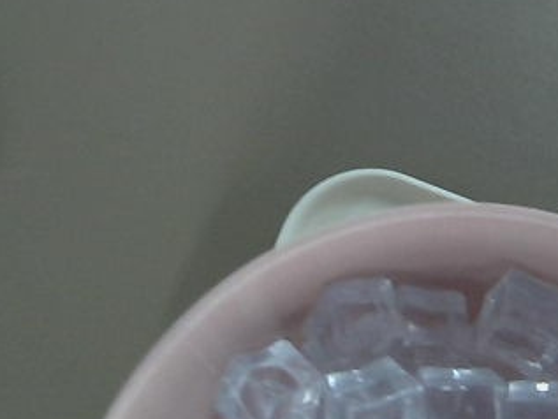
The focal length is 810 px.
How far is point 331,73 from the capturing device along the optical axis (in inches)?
12.66

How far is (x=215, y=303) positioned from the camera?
0.21 meters

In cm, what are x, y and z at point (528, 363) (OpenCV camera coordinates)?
(7.4, 4.5, 23.7)

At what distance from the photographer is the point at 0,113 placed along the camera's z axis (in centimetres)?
34.1

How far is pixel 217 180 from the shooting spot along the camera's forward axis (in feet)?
1.05

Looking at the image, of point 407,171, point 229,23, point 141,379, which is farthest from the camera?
point 229,23

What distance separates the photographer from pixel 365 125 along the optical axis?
0.32 meters

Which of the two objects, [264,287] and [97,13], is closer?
[264,287]

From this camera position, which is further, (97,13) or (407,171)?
(97,13)

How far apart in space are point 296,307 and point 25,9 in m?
0.19

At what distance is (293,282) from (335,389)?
0.04 metres

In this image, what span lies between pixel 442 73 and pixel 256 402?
0.486ft

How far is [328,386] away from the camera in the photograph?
0.24 metres

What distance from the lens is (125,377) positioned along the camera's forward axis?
0.31m

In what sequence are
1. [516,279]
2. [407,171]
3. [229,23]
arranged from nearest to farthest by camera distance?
[516,279]
[407,171]
[229,23]

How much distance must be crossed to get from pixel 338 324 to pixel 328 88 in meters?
0.11

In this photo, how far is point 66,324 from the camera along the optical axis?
321mm

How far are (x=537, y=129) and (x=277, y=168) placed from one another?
4.02 inches

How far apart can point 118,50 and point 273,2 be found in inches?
2.61

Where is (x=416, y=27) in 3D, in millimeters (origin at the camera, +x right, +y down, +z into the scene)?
(55, -73, 319)

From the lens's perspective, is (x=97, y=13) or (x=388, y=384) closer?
(x=388, y=384)

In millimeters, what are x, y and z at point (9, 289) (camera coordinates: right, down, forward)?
(-102, 30, 327)

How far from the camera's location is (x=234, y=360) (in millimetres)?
245
